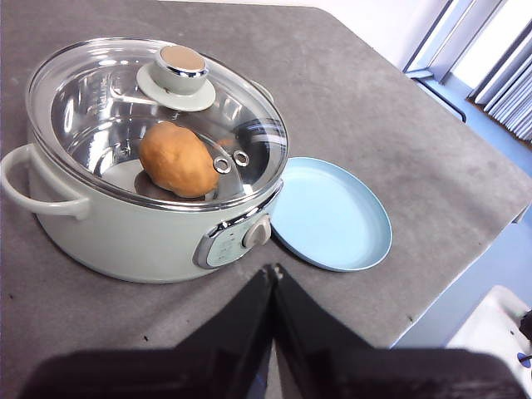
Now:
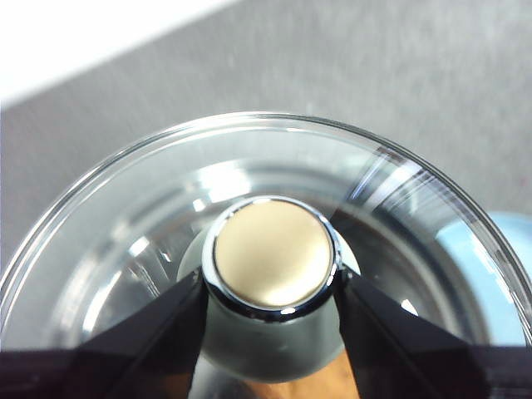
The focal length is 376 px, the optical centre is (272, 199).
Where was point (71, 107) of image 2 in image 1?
[47, 14]
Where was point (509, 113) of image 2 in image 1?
[355, 125]
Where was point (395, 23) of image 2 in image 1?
[302, 55]
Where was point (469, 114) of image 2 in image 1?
[331, 117]
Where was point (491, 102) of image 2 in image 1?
[347, 116]
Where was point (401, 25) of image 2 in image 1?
[306, 58]
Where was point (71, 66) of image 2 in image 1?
out of view
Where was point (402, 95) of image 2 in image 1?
[293, 93]
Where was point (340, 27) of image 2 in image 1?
[265, 43]
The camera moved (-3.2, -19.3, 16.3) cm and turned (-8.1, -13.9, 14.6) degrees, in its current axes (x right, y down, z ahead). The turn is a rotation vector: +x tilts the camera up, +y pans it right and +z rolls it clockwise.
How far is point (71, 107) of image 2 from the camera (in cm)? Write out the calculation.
In image 1: (47, 14)
Lens distortion: small
With the camera's turn undone = (47, 14) rotated by (8.1, 13.9, -14.6) degrees = (104, 21)
Disparity in y = 21 - 107 = -86 px
Pixels from centre = 21 - 199 = -178 px
Depth = (focal length * move down - pixels from centre * move ahead) / disparity = (376 * (-19.3) - (-178) * 16.3) / (-86) = (-7256.8 - (-2901.4)) / (-86) = -4355.4 / (-86) = 50.6 cm
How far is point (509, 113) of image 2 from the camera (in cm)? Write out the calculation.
In image 1: (355, 125)
Lens distortion: small
With the camera's turn undone = (355, 125) rotated by (8.1, 13.9, -14.6) degrees = (431, 25)
Disparity in y = 25 - 113 = -88 px
Pixels from centre = 25 - 199 = -174 px
Depth = (focal length * move down - pixels from centre * move ahead) / disparity = (376 * (-19.3) - (-174) * 16.3) / (-88) = (-7256.8 - (-2836.2)) / (-88) = -4420.6 / (-88) = 50.2 cm
